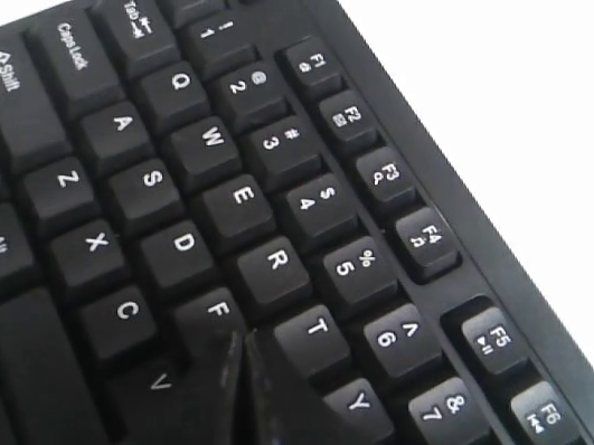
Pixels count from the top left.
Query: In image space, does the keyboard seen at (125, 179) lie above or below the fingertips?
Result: above
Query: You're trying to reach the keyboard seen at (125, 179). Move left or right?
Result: left
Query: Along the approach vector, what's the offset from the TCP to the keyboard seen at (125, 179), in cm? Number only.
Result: 3.6
